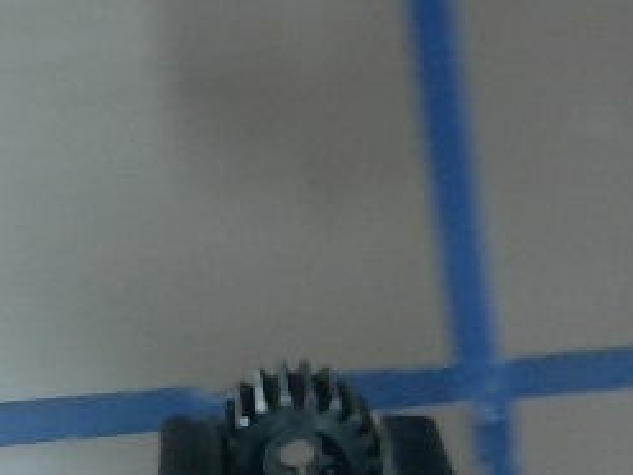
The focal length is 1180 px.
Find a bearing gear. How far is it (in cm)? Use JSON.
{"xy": [305, 443], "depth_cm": 15.5}
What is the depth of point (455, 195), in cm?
25.9
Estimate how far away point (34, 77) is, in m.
0.254
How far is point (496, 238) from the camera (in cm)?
26.0
